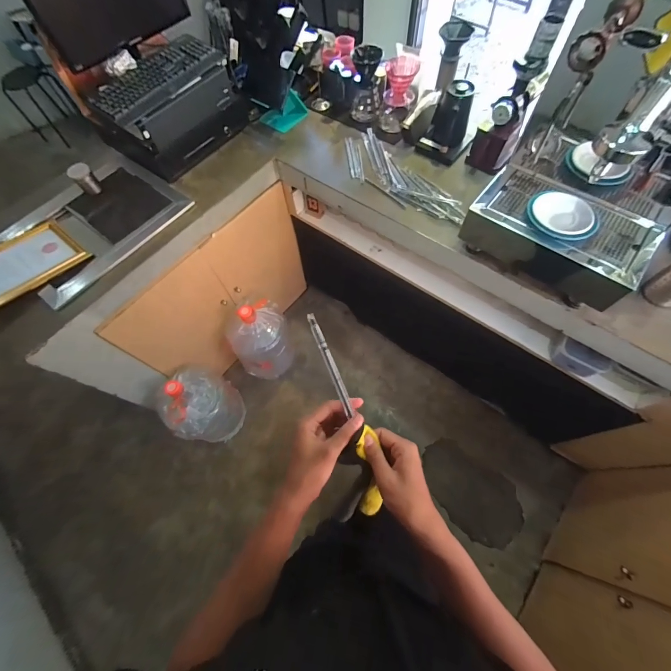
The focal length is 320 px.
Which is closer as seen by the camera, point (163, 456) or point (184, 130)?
point (184, 130)

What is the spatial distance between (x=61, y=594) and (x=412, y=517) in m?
1.956

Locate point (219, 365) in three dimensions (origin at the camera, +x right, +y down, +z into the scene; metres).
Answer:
(-0.591, 0.153, 1.610)

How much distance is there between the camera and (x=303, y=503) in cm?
40.3

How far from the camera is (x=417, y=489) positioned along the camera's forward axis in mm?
402

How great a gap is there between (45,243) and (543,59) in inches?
62.25

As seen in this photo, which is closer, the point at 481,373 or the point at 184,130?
the point at 184,130

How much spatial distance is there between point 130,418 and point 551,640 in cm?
199.6

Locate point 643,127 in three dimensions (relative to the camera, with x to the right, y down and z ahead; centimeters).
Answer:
(57.4, -38.7, 58.9)

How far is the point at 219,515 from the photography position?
1545 mm

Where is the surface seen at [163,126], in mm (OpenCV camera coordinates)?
(-567, -689, 1044)

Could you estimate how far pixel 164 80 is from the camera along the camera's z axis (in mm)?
1051

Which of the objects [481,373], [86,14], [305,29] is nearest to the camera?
[86,14]

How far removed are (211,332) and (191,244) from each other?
472 millimetres

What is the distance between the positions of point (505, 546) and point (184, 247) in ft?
5.824

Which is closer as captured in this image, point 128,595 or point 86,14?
point 86,14

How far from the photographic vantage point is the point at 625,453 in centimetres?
112.9

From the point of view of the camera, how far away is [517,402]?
1.614 metres

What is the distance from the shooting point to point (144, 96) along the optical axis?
102.2 centimetres

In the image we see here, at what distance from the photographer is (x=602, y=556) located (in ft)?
3.274

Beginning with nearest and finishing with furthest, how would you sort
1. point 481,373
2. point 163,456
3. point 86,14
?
point 86,14
point 163,456
point 481,373

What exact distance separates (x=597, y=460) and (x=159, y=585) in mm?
1962

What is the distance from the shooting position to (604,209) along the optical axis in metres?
0.798
